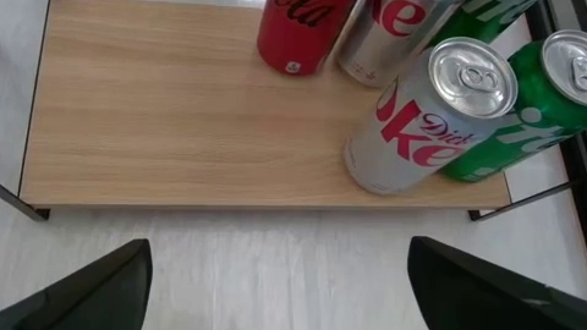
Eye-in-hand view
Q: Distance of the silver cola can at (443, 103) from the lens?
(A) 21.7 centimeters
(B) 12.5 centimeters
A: (A)
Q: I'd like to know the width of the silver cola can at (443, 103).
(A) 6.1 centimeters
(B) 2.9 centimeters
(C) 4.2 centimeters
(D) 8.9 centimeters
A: (A)
